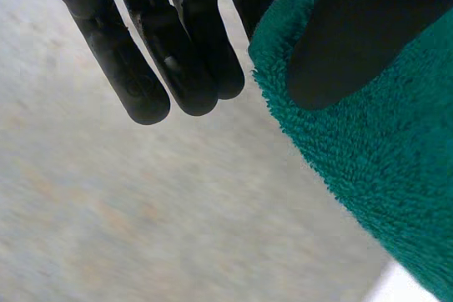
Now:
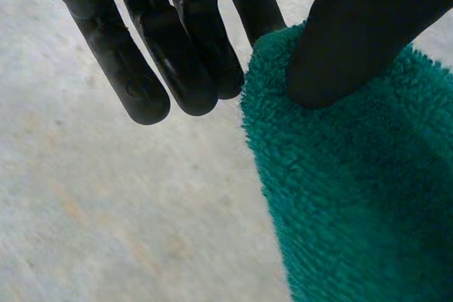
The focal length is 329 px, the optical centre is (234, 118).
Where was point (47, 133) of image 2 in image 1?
[10, 115]
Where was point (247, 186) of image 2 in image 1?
[211, 153]
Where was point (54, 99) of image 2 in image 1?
[14, 80]
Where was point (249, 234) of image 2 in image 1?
[215, 195]
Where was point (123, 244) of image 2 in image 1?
[97, 214]
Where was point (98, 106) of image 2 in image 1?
[61, 85]
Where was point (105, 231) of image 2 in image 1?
[78, 204]
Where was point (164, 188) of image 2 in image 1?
[133, 160]
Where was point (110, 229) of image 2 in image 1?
[83, 202]
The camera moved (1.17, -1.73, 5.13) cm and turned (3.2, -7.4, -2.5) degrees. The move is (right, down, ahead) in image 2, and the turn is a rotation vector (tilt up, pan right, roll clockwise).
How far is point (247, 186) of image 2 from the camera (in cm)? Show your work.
In image 1: (211, 153)
Lens distortion: small
Without the rotation = (211, 153) rotated by (-3.2, 7.4, 2.5) degrees = (252, 172)
Parallax in y = 172 - 186 = -14 px
Pixels from centre = 172 - 118 = 54 px
Depth = (focal length * move down - pixels from centre * move ahead) / parallax = (329 * (-1.73) - 54 * 5.13) / (-14) = (-569.17 - 277.02) / (-14) = -846.19 / (-14) = 60.4 cm
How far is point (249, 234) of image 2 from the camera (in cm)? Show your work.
In image 1: (215, 195)
Lens distortion: small
Without the rotation = (215, 195) rotated by (-3.2, 7.4, 2.5) degrees = (254, 215)
Parallax in y = 215 - 234 = -19 px
Pixels from centre = 215 - 118 = 97 px
Depth = (focal length * move down - pixels from centre * move ahead) / parallax = (329 * (-1.73) - 97 * 5.13) / (-19) = (-569.17 - 497.61) / (-19) = -1066.78 / (-19) = 56.1 cm
